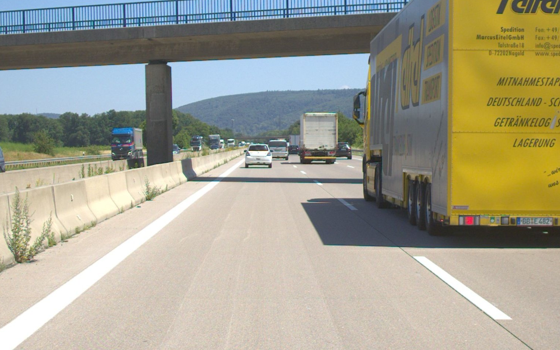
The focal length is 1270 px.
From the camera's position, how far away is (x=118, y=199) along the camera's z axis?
86.8ft

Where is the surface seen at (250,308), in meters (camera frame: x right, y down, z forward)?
(-0.27, 1.21, 11.56)

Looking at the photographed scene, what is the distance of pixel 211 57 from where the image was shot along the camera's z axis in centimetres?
5460

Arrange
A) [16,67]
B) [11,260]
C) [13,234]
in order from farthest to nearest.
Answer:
[16,67] > [13,234] > [11,260]

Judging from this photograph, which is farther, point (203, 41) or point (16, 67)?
point (16, 67)

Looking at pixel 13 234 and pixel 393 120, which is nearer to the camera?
pixel 13 234

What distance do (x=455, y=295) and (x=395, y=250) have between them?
5.19m

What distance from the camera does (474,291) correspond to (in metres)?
13.0

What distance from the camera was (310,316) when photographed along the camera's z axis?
36.2 ft

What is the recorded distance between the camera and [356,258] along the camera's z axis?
16514mm

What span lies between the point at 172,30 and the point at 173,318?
134 feet

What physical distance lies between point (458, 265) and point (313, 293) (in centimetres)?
332

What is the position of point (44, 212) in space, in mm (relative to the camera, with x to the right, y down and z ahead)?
(-3376, 532, 18211)

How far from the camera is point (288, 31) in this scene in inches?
1975

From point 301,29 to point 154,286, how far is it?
122ft

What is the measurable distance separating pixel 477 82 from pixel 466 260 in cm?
242

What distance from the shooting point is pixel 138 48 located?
53362 millimetres

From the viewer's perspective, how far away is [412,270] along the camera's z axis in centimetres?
1503

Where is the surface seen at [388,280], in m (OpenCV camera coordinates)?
(1.19, 1.15, 13.93)

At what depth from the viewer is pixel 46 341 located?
31.5 ft

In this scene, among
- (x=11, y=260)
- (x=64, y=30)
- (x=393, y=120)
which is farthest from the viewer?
(x=64, y=30)

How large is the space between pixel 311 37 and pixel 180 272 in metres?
36.5

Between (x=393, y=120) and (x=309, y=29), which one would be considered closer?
(x=393, y=120)
